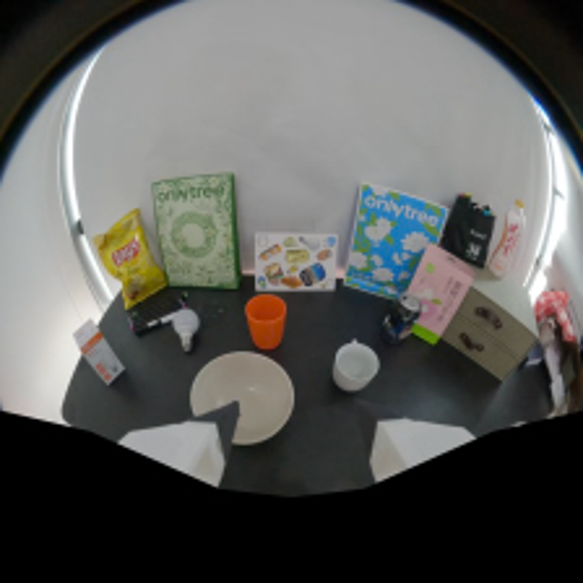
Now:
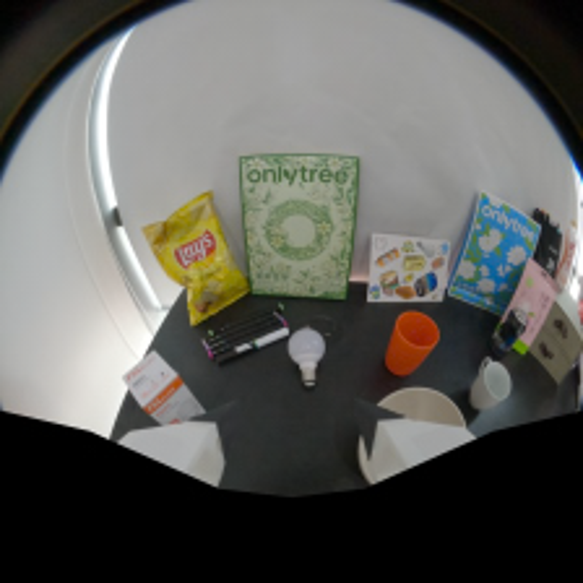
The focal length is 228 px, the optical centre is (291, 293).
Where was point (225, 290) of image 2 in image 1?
[146, 282]
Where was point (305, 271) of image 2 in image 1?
[202, 267]
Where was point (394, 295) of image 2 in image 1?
[280, 284]
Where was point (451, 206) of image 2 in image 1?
[331, 202]
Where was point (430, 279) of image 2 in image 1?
[317, 270]
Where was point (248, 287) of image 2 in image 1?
[166, 280]
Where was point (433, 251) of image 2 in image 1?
[317, 244]
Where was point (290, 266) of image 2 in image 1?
[191, 263]
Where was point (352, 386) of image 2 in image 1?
[221, 354]
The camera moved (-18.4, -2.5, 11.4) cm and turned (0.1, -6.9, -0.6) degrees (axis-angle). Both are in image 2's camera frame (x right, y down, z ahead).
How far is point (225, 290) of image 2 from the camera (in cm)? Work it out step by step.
In image 1: (146, 282)
Lens distortion: too large to triangulate
Depth by eye ~ 44.3 cm
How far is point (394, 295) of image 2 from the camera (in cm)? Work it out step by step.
In image 1: (280, 284)
Lens distortion: too large to triangulate
Depth by eye ~ 46.7 cm
